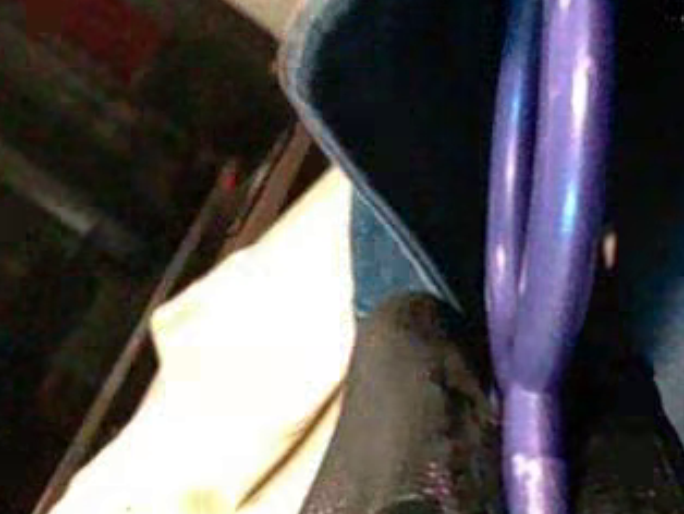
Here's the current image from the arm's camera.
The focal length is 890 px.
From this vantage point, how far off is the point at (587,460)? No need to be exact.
0.07 metres.
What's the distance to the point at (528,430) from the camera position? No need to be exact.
0.07 metres.
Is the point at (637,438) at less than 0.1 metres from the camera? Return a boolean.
True
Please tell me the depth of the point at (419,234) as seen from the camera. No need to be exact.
0.08 metres.
